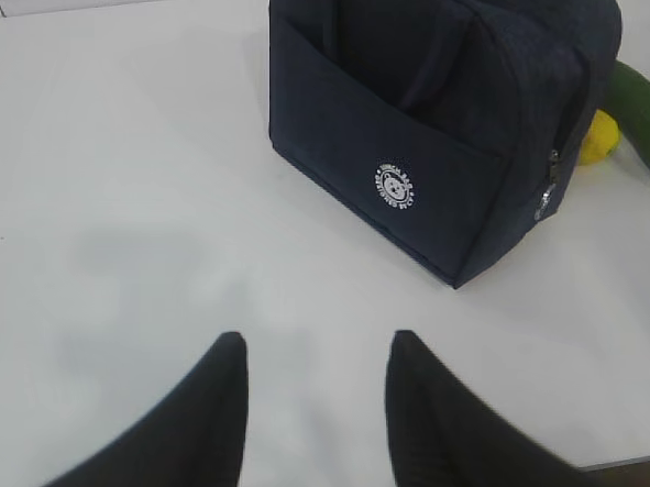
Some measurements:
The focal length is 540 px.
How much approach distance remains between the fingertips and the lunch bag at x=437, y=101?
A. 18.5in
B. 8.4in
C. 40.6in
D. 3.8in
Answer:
B
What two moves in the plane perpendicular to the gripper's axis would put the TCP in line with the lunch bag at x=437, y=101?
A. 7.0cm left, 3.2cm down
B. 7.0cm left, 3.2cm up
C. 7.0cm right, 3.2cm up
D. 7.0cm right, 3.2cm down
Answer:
C
